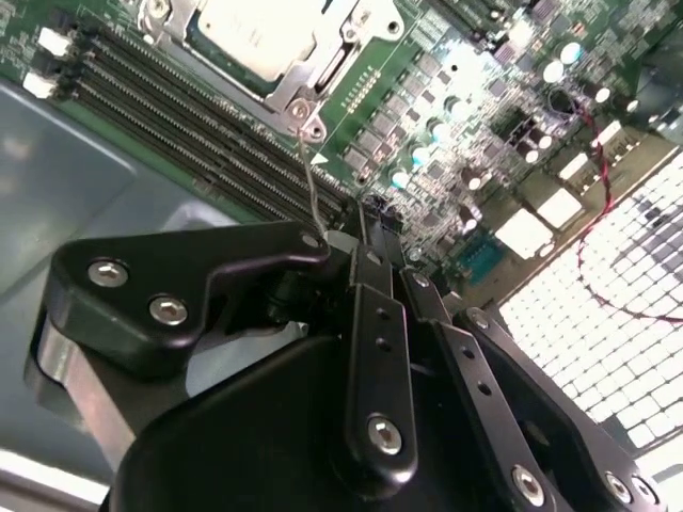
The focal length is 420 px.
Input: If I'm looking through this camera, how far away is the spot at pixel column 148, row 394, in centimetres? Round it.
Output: 7 cm
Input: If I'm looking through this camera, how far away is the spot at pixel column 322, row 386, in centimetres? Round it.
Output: 8 cm
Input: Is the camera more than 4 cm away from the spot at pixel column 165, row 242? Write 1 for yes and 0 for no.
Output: 1
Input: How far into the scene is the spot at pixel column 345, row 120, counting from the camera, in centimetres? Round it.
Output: 20 cm
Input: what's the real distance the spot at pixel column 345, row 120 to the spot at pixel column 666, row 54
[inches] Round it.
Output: 6 in
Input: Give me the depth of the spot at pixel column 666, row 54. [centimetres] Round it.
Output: 18 cm
